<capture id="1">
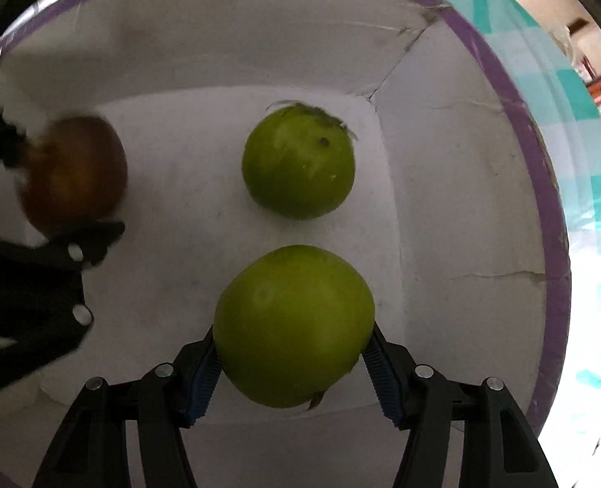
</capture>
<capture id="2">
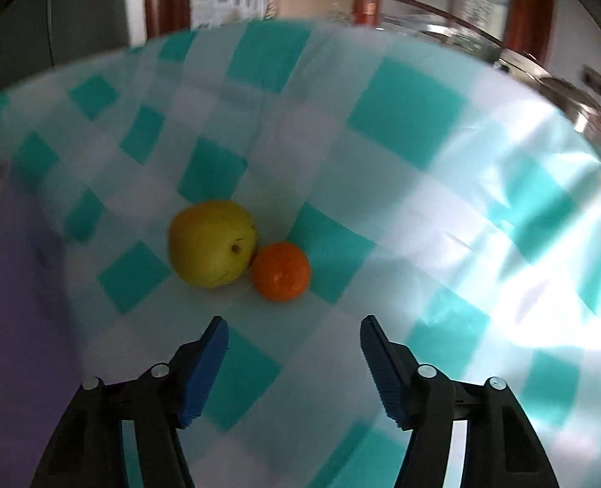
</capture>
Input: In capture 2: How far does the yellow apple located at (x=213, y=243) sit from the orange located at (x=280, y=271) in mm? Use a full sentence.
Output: The straight-line distance between the orange located at (x=280, y=271) and the yellow apple located at (x=213, y=243) is 45 mm.
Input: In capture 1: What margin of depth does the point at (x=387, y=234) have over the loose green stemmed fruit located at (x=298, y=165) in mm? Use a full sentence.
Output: Seen from the camera, the point at (x=387, y=234) lies further off than the loose green stemmed fruit located at (x=298, y=165) by about 60 mm.
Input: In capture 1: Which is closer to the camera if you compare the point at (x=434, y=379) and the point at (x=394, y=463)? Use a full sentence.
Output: When the point at (x=434, y=379) and the point at (x=394, y=463) are compared by distance to the camera, the closer is the point at (x=434, y=379).
